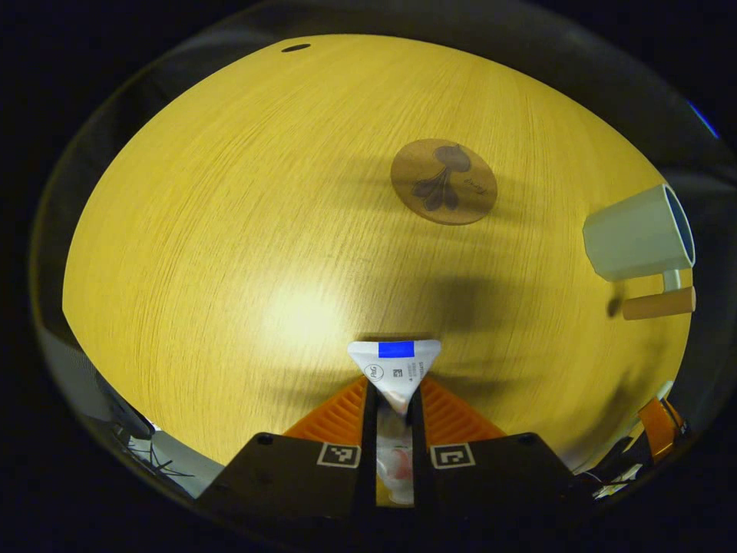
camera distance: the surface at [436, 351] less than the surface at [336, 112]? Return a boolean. true
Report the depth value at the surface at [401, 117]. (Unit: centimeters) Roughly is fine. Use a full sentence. The surface at [401, 117] is at a depth of 17 centimeters.
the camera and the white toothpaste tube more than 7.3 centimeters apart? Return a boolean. true
